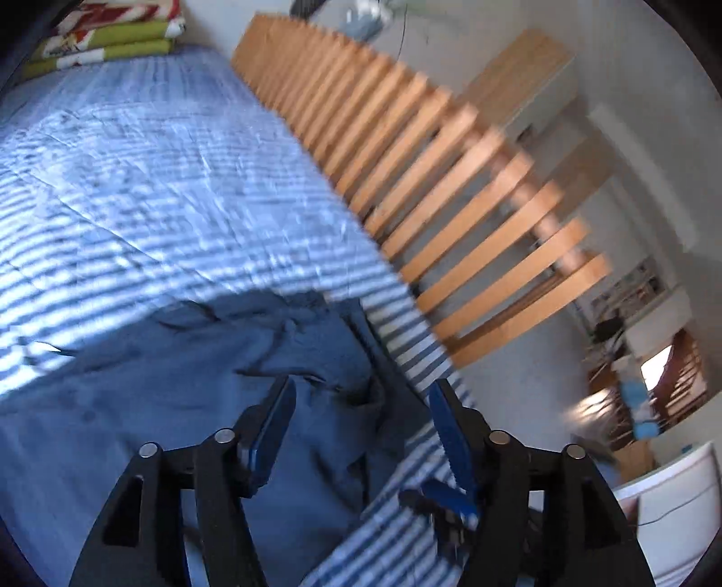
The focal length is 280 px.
<question>how far away is the blue-and-white striped bedspread at (x=149, y=190) from the camera in this shot
A) 28.5 cm B) 6.7 cm C) 58.9 cm D) 13.8 cm</question>
<answer>A</answer>
<question>Looking at this photo, what's the depth of the dark blue-grey fabric pants at (x=189, y=406)?
A) 20.7 cm B) 7.2 cm C) 12.2 cm</question>
<answer>A</answer>
<question>distance camera the point at (x=254, y=442)
A) 10.4 cm B) 7.0 cm</question>
<answer>B</answer>
